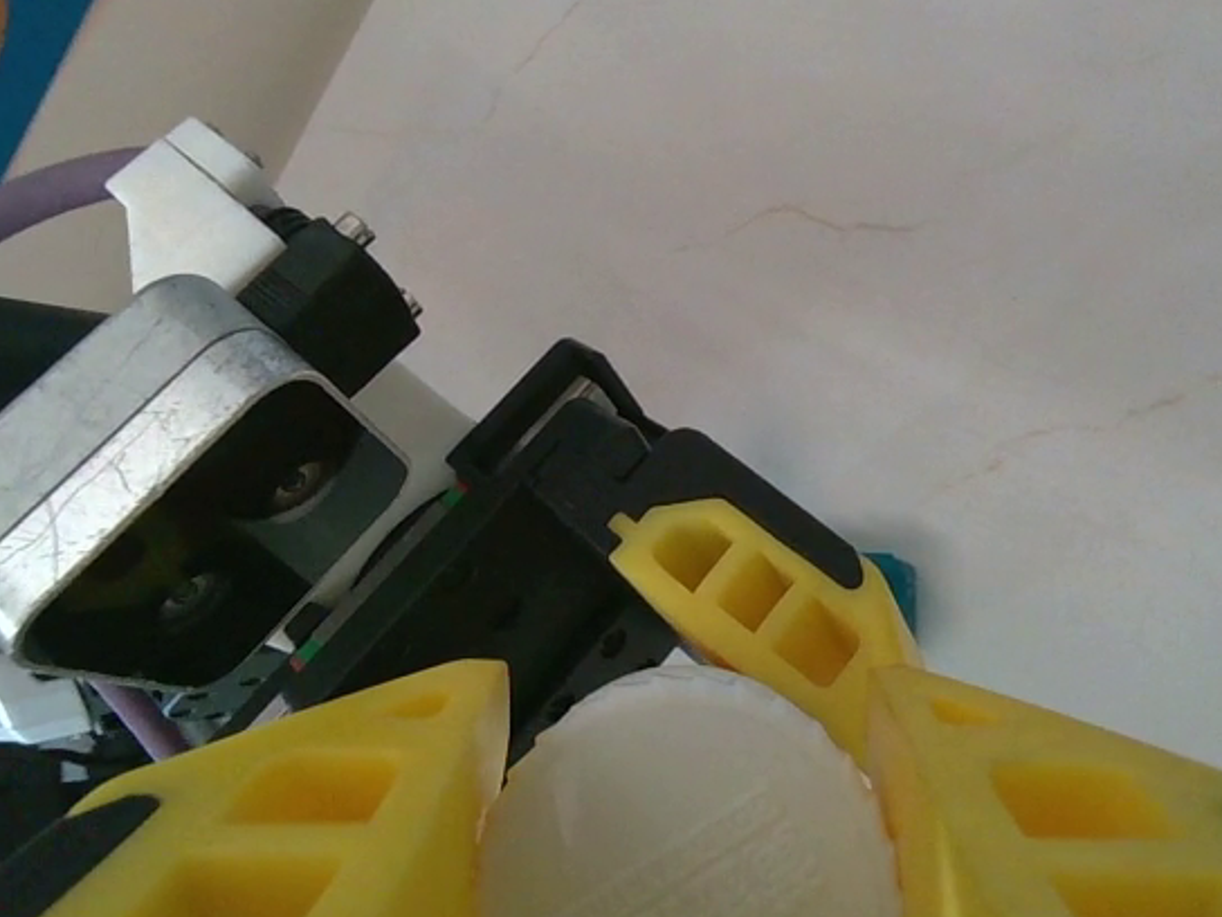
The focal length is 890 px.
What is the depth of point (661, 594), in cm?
13.5
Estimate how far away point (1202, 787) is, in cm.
6.6
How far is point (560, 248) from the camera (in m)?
0.482
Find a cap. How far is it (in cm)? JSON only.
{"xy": [695, 816], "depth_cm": 7.7}
